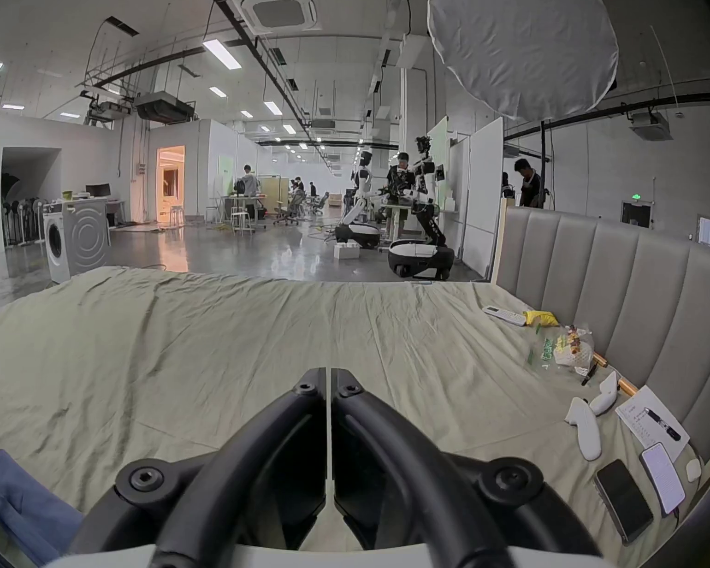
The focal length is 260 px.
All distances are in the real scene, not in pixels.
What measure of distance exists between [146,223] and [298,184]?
440.0 cm

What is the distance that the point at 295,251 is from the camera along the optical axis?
3.85 meters

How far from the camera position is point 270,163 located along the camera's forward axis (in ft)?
21.90

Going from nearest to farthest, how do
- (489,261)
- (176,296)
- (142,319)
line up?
(142,319) → (176,296) → (489,261)

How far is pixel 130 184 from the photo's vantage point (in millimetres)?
4867

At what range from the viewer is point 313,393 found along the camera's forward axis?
0.291ft

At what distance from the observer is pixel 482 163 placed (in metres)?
2.62

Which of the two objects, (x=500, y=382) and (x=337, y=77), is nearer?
(x=500, y=382)

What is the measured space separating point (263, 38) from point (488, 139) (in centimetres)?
525.6

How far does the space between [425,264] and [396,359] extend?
220.8cm

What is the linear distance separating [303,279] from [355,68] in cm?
617.1

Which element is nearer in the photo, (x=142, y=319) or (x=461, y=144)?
(x=142, y=319)

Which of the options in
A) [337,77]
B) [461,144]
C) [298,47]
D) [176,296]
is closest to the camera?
[176,296]

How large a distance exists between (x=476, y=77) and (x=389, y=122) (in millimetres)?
6706

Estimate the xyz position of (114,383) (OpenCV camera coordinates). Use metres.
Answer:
(-0.437, 0.201, 0.325)

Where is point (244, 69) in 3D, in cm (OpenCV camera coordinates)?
(-273.4, -547.9, 474.9)

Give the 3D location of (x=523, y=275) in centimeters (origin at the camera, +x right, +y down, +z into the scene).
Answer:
(64.1, -1.7, 87.3)

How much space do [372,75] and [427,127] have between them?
2.29 m

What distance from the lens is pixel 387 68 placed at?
516.2 cm

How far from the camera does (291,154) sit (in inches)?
260.81

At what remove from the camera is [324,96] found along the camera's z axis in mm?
6338

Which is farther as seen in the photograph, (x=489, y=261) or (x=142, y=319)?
(x=489, y=261)

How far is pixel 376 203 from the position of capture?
14.475ft
